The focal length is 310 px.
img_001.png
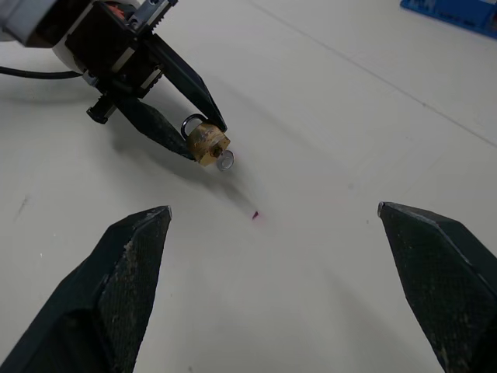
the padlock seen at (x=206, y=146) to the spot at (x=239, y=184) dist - 2 inches.
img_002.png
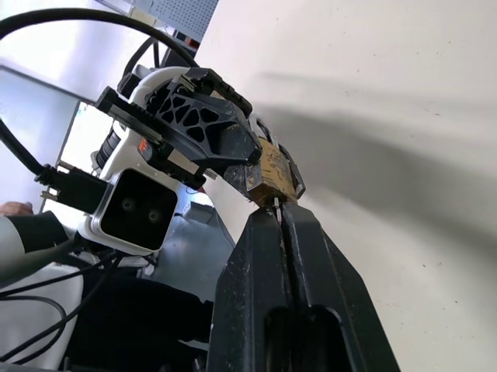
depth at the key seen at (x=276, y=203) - 4 inches.
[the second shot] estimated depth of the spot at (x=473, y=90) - 6 inches.
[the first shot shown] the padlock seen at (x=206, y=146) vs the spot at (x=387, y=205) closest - The spot at (x=387, y=205).
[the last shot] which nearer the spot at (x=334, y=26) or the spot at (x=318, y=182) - The spot at (x=318, y=182).
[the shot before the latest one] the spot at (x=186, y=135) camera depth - 7 inches.
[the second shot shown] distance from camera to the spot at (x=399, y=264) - 6 inches.
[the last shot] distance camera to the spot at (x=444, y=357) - 5 inches.
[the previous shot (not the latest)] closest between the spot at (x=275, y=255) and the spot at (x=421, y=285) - The spot at (x=421, y=285).
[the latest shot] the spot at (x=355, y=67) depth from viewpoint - 9 inches.
